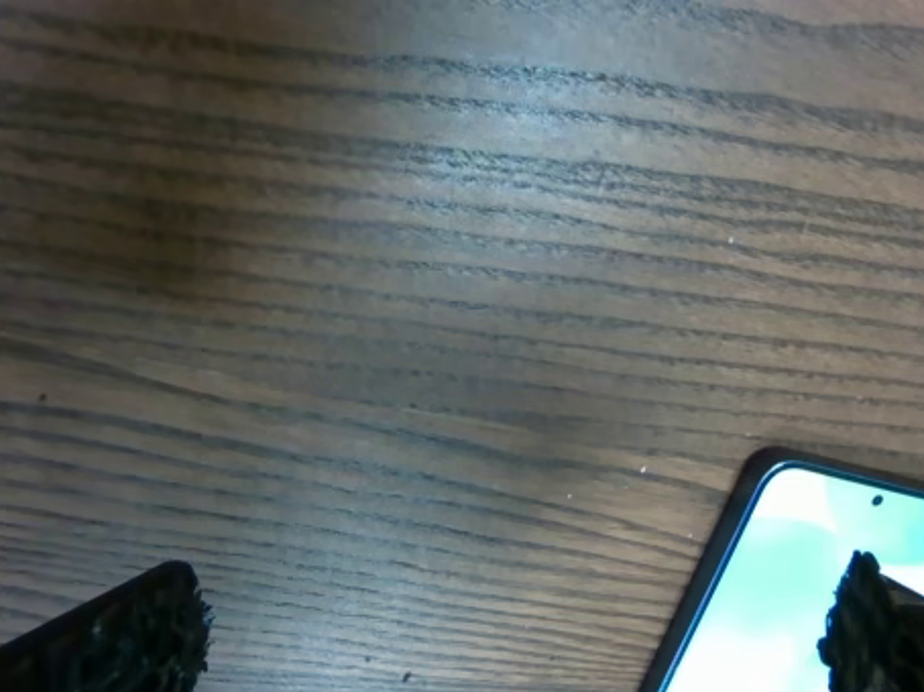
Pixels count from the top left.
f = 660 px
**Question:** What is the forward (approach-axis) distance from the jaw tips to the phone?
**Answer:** 5.9 cm

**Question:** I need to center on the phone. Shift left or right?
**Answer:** Right

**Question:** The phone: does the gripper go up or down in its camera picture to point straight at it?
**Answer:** Down

